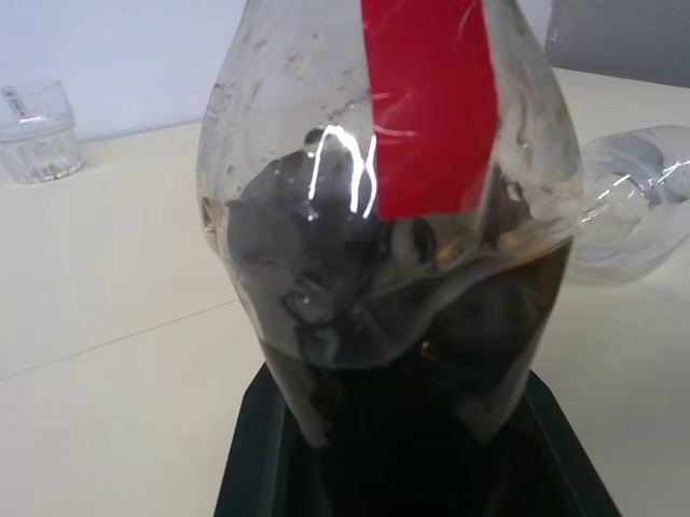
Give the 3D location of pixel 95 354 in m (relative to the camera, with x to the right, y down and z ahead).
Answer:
(-0.121, 0.045, 0.202)

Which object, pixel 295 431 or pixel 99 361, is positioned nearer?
pixel 295 431

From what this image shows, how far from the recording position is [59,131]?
1.324 ft

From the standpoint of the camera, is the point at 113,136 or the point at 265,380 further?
the point at 113,136

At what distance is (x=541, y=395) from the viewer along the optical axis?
77 millimetres

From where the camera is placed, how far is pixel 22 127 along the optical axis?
390 millimetres

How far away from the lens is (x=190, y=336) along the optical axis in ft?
0.689

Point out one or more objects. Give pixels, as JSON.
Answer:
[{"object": "dark drink", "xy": [431, 312]}, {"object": "wine glass", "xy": [636, 198]}, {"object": "bottle", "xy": [399, 215]}]

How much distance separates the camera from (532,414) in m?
0.069

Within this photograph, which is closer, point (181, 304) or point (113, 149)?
point (181, 304)

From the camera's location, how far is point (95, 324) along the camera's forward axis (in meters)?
0.222

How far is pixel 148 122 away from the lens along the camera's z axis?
1.762ft

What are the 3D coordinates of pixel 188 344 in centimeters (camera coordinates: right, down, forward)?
(-7.8, 4.0, 20.6)

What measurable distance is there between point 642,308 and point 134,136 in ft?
1.744

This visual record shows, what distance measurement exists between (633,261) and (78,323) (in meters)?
0.301

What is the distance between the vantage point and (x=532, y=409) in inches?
2.74

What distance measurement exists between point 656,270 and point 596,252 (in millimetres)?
30
